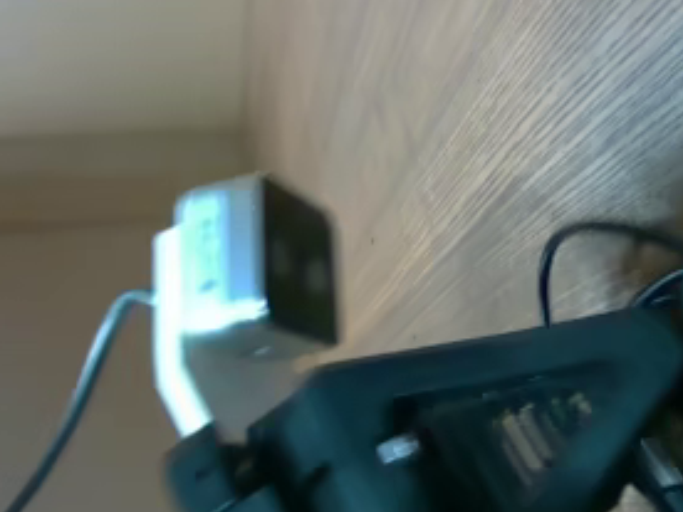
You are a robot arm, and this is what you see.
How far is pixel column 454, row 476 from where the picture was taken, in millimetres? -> About 150 mm.
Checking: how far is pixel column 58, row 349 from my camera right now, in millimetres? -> 993 mm from the camera.
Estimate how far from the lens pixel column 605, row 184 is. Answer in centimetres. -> The camera is 22.0 cm from pixel column 605, row 184.
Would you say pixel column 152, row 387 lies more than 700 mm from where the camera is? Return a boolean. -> true
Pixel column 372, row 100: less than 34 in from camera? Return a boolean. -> true
